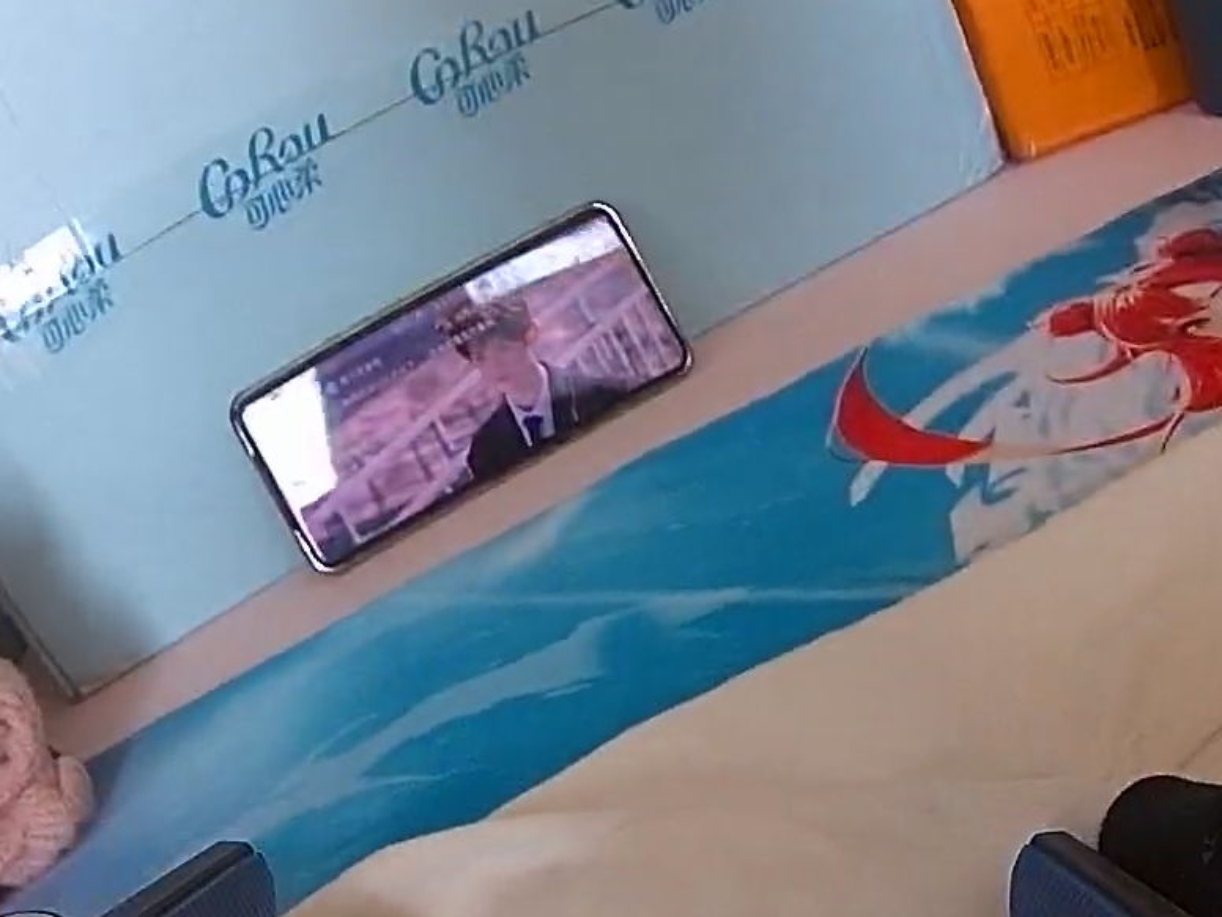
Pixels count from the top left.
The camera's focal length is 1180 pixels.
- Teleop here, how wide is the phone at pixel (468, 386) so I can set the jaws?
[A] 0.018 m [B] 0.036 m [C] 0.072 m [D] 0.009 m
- [C]
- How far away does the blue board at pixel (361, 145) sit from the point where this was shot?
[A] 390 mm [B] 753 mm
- [A]
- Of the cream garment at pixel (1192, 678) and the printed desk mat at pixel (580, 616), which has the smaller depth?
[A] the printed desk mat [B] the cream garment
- [B]
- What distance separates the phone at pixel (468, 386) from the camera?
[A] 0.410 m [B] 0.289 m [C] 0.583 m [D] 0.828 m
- [A]
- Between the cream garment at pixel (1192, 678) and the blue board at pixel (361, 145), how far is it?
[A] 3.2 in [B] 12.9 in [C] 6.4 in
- [B]
